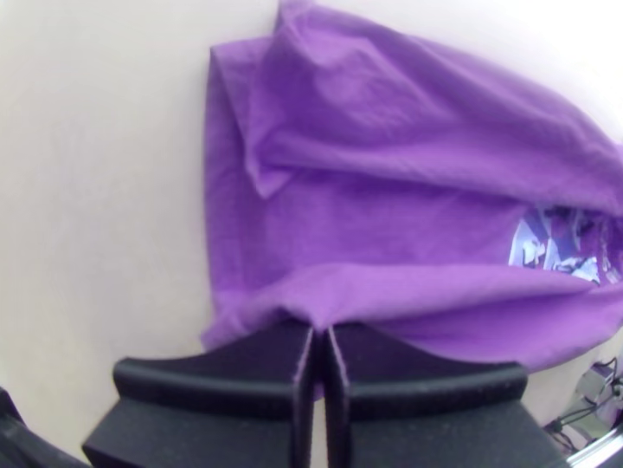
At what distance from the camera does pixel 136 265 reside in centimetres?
17.2

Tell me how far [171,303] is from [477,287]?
0.18m

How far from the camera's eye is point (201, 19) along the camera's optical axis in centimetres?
15.1

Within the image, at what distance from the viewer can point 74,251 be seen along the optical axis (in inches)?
6.31

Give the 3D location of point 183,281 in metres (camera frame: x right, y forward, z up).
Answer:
(-0.084, 0.180, -0.030)

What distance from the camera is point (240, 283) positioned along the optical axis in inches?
7.31

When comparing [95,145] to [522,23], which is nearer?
[95,145]

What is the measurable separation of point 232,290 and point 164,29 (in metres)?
0.18

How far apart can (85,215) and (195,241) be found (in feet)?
0.28

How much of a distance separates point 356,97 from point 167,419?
15.9cm

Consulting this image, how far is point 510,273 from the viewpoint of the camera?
132 millimetres

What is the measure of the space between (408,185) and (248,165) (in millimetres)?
104

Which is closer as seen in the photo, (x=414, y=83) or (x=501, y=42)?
(x=414, y=83)

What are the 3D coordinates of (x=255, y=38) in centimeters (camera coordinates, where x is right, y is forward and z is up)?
(-3.4, 15.1, 11.8)

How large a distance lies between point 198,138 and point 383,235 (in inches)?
5.24

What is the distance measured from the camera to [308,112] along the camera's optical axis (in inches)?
5.77

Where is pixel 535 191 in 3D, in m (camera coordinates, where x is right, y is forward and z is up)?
(0.190, 0.201, 0.038)

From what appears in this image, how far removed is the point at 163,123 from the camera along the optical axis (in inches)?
6.32

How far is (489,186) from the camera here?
0.641 feet

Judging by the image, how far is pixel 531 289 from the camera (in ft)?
0.44
